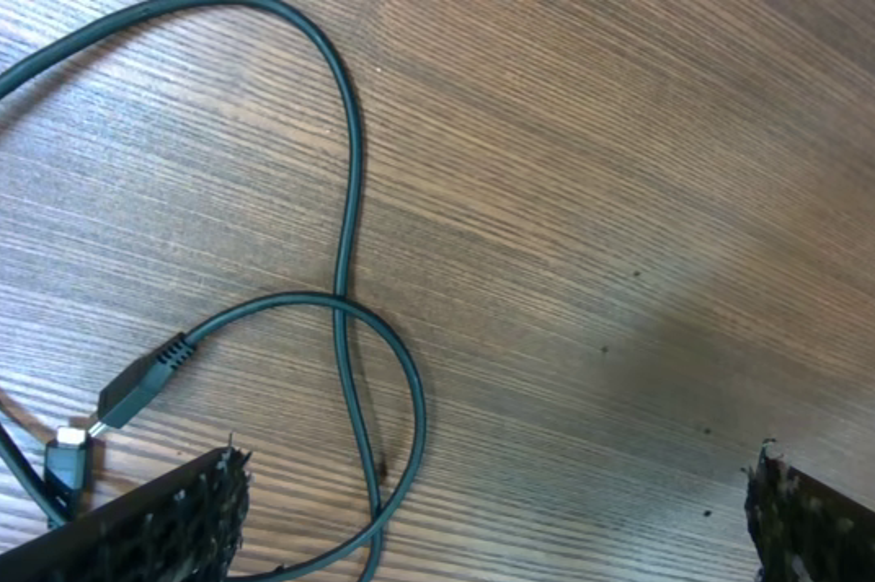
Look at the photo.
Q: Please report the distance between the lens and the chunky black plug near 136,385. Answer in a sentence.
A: The chunky black plug near 136,385 sits 8.1 in from the camera.
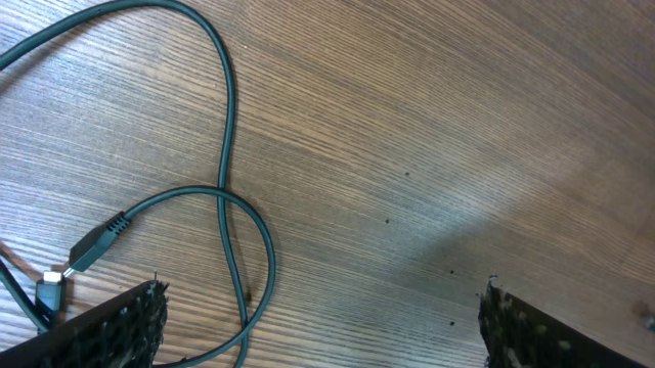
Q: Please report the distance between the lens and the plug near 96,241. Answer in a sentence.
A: The plug near 96,241 sits 8.1 in from the camera.
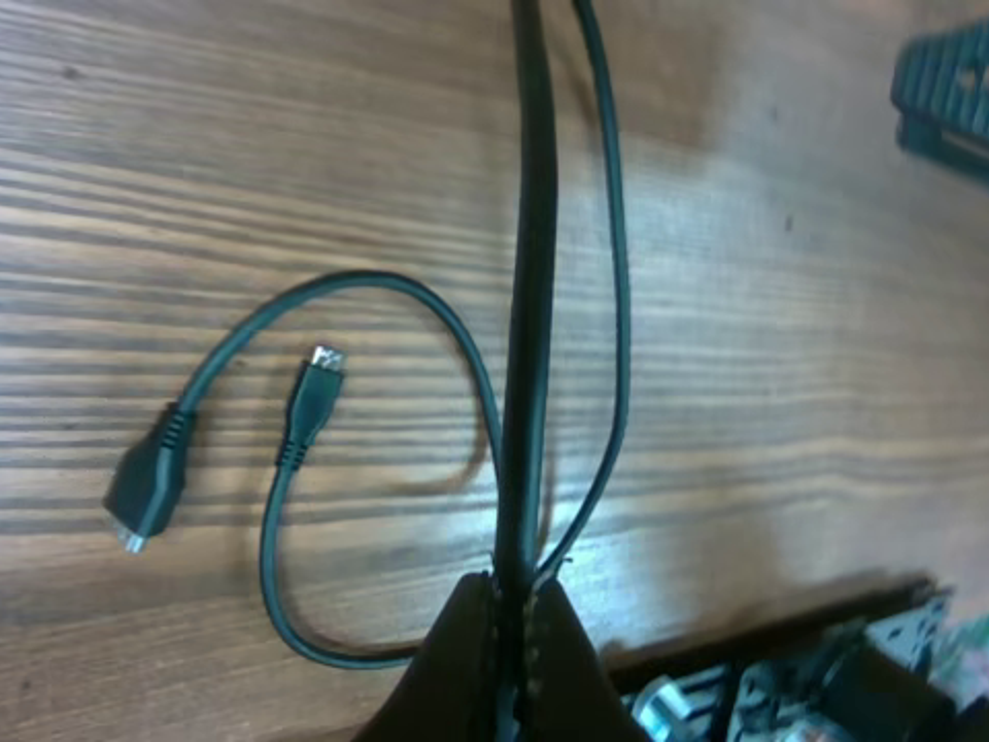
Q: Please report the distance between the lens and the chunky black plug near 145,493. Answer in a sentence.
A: The chunky black plug near 145,493 sits 8.5 in from the camera.
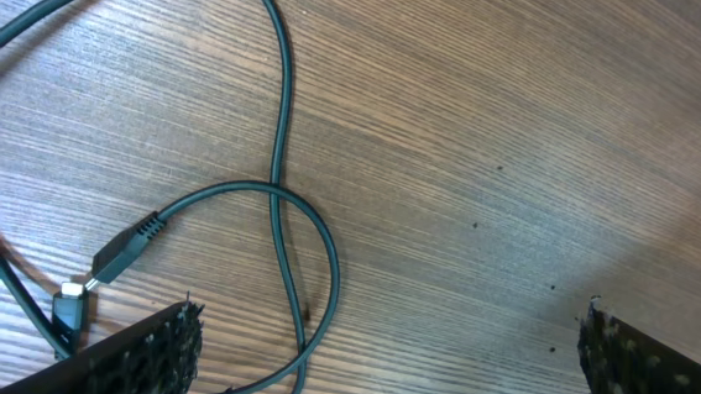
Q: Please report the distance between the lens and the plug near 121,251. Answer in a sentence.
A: The plug near 121,251 sits 8.2 in from the camera.
